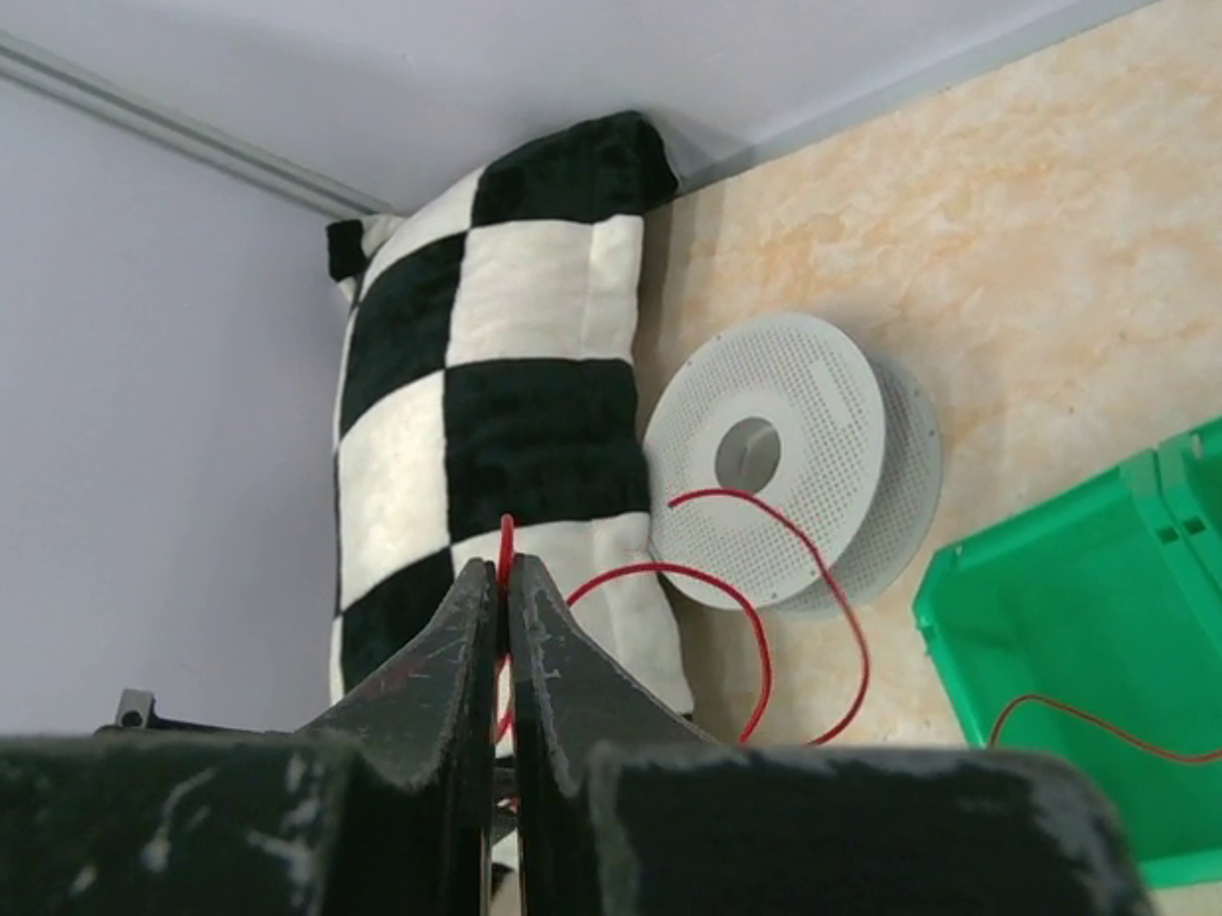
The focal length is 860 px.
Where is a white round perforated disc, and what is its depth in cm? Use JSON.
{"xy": [766, 423], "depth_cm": 56.3}
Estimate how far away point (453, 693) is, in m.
0.085
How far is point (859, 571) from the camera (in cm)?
54.9
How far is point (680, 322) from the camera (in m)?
0.747
